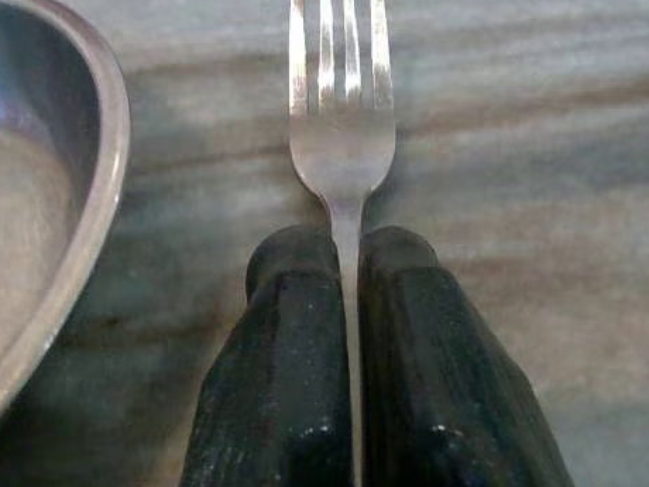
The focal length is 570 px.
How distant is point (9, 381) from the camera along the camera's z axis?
0.218 ft

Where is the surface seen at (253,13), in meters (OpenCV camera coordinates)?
(-0.020, -0.065, 0.159)

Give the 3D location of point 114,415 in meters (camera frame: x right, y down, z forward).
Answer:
(-0.032, 0.026, 0.088)

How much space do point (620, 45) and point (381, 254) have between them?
0.09 metres

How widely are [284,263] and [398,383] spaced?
3.2 centimetres

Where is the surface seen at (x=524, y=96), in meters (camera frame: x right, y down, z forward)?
(0.045, -0.033, 0.130)

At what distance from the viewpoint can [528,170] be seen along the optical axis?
0.12m

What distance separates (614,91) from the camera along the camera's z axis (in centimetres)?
13.0

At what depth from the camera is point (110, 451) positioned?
84 mm

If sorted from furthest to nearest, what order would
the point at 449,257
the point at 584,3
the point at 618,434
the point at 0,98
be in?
the point at 584,3
the point at 0,98
the point at 449,257
the point at 618,434

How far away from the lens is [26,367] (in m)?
0.07

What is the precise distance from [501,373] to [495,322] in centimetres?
2.7

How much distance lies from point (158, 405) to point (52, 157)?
0.06m

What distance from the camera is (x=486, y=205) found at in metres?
0.11

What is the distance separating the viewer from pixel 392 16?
153 mm

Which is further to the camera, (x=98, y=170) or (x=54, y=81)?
(x=54, y=81)

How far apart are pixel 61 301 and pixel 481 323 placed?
2.19 inches

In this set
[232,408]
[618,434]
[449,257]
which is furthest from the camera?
[449,257]

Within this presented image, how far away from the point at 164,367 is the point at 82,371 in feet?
0.04

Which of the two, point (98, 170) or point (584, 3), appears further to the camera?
point (584, 3)

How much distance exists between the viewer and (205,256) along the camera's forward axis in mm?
106

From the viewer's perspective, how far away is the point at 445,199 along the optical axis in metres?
0.11

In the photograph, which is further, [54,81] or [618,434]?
[54,81]
